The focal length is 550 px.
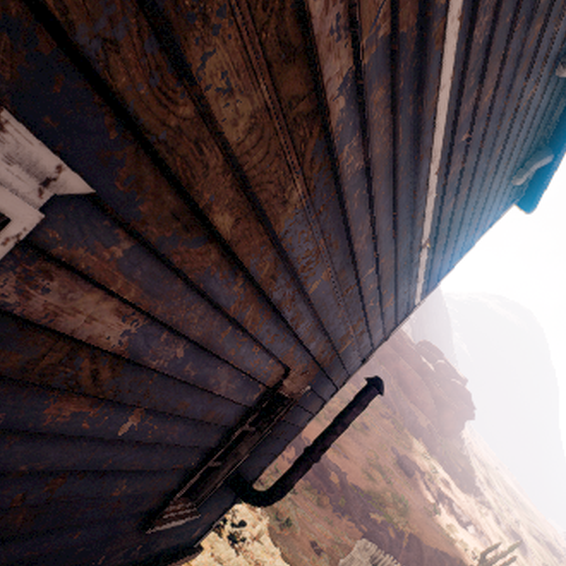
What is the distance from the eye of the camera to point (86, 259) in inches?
73.3

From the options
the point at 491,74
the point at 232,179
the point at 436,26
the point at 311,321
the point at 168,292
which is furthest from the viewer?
the point at 311,321

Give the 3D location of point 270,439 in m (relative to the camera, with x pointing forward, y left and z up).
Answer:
(5.73, 0.12, -1.68)

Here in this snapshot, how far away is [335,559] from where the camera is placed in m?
15.9

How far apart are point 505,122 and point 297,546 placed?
13066 millimetres

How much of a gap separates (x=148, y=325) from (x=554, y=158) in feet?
17.3

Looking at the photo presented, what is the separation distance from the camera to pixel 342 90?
2.30 meters

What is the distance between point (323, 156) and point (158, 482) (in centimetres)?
261

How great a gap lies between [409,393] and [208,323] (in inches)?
1808

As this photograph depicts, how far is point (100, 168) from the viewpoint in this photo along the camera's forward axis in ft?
5.46

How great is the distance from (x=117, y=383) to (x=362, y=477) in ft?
79.4

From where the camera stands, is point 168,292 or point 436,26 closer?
point 168,292

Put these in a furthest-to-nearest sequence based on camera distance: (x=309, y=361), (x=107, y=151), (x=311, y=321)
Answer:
(x=309, y=361) → (x=311, y=321) → (x=107, y=151)

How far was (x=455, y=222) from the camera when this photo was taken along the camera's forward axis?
5315mm

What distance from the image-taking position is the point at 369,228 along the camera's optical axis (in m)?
3.66

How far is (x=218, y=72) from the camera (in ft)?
5.71

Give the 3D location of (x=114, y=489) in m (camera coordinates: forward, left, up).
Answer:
(3.34, 0.99, -1.25)

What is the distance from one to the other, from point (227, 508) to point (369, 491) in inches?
758

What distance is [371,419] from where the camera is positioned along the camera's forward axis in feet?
111

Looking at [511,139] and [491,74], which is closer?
[491,74]

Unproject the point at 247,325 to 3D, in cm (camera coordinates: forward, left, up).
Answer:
(317, 18, -25)

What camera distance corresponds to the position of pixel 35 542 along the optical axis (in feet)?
9.94
